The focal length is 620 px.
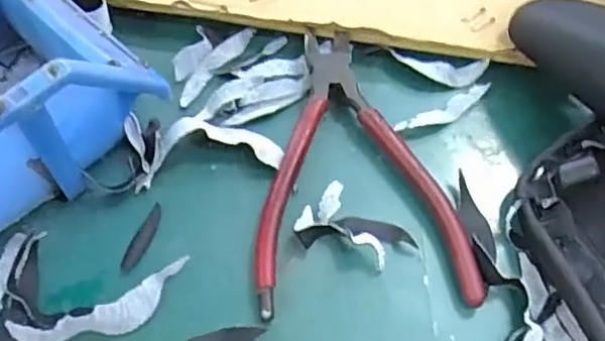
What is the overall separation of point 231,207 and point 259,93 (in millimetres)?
61

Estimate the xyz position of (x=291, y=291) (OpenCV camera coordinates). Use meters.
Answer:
(-0.005, 0.053, 0.270)

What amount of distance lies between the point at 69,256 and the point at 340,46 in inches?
6.61

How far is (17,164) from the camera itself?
25.0 centimetres

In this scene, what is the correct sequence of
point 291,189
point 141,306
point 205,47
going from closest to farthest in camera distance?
point 141,306 < point 291,189 < point 205,47

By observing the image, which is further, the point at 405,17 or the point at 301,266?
the point at 405,17

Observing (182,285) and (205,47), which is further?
(205,47)

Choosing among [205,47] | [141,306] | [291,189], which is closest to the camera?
[141,306]

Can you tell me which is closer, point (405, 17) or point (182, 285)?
point (182, 285)

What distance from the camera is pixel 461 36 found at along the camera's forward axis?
0.320 m

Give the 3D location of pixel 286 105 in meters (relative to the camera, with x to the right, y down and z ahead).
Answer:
(-0.008, -0.033, 0.310)

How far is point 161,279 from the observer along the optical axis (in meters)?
0.265

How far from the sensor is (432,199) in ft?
0.922

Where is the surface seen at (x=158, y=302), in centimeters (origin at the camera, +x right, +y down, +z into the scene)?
(-6.2, 5.6, 26.5)

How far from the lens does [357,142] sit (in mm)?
306

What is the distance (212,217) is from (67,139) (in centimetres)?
7.2

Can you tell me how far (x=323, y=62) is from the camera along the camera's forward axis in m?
0.314

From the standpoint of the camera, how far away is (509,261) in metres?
0.278

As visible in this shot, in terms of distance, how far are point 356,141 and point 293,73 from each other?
1.93 inches

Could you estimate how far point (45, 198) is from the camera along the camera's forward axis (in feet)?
0.917

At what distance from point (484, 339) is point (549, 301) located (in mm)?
33

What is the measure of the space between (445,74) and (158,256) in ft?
0.558

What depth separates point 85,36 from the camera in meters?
0.281
